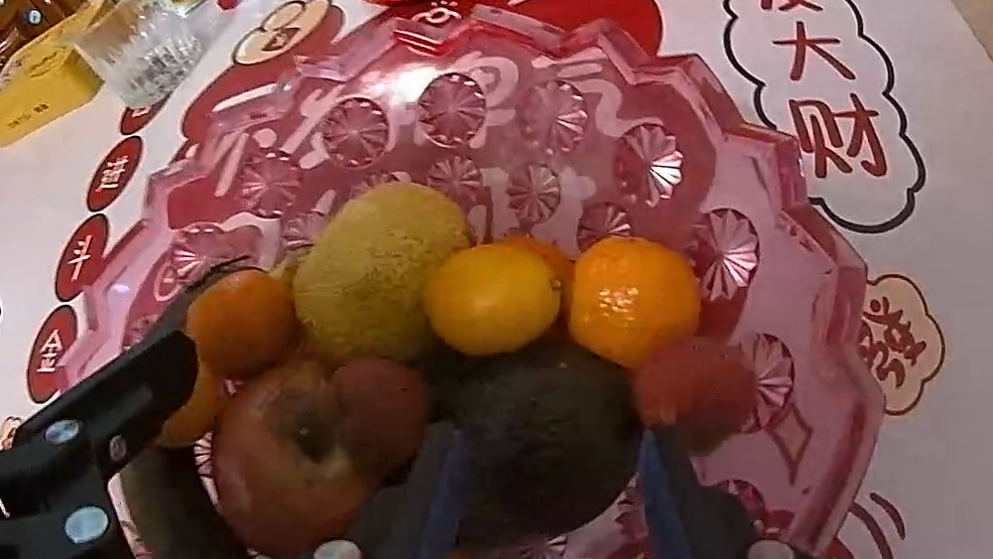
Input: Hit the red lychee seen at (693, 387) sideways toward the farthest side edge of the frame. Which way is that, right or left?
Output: Left.
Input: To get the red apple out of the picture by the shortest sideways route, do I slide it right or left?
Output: Left.
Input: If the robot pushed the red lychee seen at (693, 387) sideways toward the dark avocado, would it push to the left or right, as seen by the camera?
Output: Left.
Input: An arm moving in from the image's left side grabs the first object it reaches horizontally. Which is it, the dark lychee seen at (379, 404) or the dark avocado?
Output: The dark lychee.
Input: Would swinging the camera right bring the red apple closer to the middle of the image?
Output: No.
